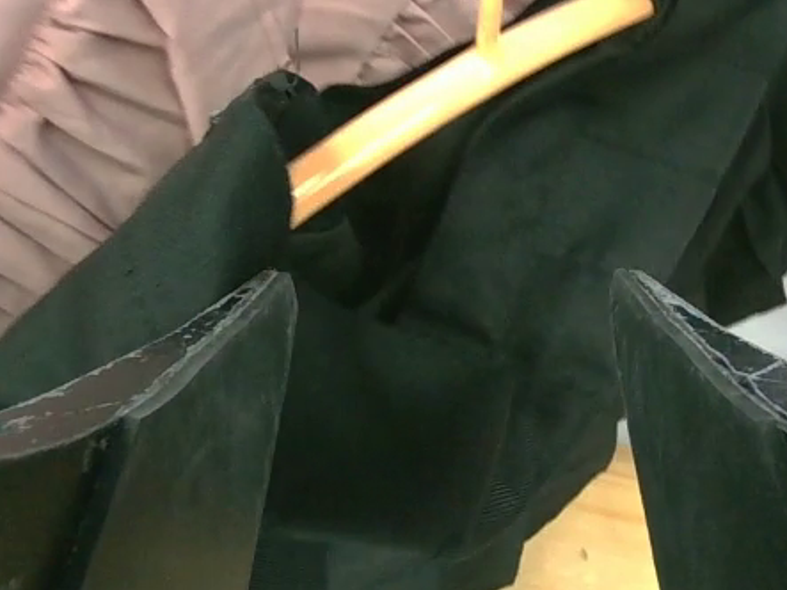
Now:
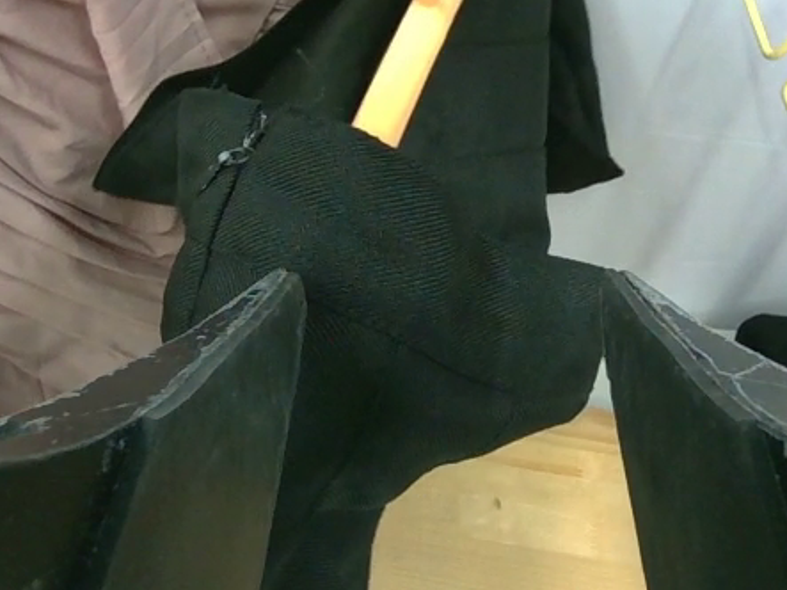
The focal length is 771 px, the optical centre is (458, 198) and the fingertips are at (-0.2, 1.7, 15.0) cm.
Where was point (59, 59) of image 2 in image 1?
[143, 104]
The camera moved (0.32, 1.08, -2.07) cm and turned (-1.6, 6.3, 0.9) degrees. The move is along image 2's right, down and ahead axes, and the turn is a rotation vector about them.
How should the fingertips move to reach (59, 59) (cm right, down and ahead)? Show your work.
Match in image 1: (143, 104)
Lens distortion: small
Without the rotation = (143, 104) rotated by (1.6, -6.3, -0.9) degrees = (36, 82)
Parallax in x = 36 - 59 = -23 px
Pixels from centre = 36 - 458 = -422 px
Depth = (focal length * move right - pixels from centre * move ahead) / parallax = (771 * 0.32 - (-422) * (-2.07)) / (-23) = (246.72 - 873.54) / (-23) = -626.82 / (-23) = 27.3 cm
Right of the camera = (x - centre x) * depth / focal length = (59 - 458) * 27.3 / 771 = -14.1 cm
Down from the camera = (y - centre y) * depth / focal length = (59 - 198) * 27.3 / 771 = -4.9 cm
Offset = (right, down, depth) - fingertips = (-14.1, -4.9, 27.3) - (-0.2, 1.7, 15.0) = (-13.9, -6.6, 12.3) cm
Would closing now pinch that exact spot? no
